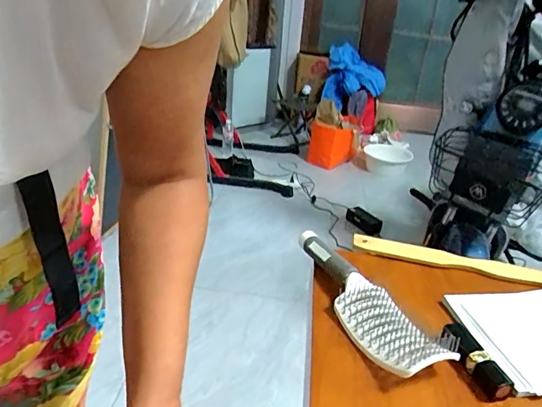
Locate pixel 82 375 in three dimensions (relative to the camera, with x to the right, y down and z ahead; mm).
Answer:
(-244, 223, 560)

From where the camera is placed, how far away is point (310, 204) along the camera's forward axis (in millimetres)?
2169

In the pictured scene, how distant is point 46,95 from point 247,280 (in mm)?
1500

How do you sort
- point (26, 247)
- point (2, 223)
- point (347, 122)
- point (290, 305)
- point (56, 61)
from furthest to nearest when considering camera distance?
point (347, 122) > point (290, 305) > point (26, 247) > point (2, 223) > point (56, 61)

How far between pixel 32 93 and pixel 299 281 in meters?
1.427

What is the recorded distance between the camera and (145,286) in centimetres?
39.4

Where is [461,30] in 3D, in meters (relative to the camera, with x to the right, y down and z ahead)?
(0.587, -0.533, 1.328)

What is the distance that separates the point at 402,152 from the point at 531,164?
143.9 centimetres

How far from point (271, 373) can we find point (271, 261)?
614 millimetres

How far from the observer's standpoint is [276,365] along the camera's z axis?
131.9 cm

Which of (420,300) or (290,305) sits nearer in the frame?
(420,300)

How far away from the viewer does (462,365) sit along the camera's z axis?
0.417 metres

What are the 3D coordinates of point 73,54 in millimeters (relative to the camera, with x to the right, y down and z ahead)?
(-121, -92, 266)

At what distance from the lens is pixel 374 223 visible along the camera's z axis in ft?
6.568

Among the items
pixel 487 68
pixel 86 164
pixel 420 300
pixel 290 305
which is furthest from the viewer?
pixel 290 305

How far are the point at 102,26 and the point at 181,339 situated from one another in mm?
263

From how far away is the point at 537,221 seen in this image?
1499mm

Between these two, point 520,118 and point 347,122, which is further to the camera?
point 347,122

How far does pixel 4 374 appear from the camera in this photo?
0.469m

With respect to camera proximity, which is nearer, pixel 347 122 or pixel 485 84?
pixel 485 84

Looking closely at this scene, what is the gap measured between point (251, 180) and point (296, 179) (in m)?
0.262

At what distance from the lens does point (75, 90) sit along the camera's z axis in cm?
28.8

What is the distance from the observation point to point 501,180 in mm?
1062
